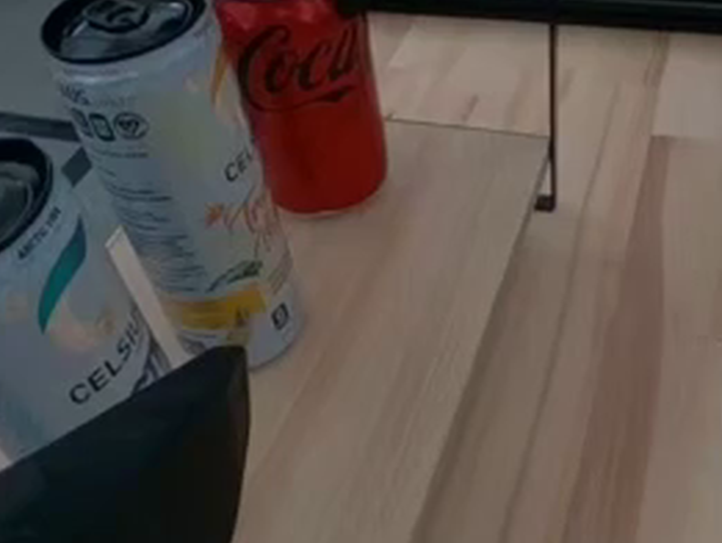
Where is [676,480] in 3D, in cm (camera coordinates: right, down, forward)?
(13.1, 8.7, 36.5)

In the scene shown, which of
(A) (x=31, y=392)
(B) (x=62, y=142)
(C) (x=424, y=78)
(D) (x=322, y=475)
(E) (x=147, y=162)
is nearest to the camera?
(A) (x=31, y=392)

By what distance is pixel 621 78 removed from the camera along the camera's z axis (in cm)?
56.8

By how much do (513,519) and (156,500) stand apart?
0.310m

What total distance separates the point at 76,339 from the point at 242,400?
163mm

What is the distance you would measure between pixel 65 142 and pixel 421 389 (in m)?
1.985

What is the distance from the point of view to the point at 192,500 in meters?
0.085

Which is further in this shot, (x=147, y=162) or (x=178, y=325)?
(x=178, y=325)

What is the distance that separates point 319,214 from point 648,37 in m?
0.296

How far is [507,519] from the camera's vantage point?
366mm

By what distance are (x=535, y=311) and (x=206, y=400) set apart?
368mm

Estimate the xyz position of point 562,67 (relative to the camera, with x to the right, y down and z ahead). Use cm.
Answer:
(13.5, -13.6, 58.5)

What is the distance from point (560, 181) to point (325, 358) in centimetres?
20.0

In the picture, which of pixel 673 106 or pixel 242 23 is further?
pixel 673 106

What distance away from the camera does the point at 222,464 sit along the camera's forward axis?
0.094 metres

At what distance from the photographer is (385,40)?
643mm

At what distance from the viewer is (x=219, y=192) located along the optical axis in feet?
1.032

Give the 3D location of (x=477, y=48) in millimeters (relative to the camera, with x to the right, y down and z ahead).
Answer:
(82, -155, 617)

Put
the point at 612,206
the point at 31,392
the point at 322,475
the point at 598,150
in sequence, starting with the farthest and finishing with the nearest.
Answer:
the point at 598,150
the point at 612,206
the point at 322,475
the point at 31,392

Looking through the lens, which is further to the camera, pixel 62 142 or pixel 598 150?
pixel 62 142

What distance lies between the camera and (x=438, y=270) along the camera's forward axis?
1.341 ft

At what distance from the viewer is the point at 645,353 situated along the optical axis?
0.413 meters

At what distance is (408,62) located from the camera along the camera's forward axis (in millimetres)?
618
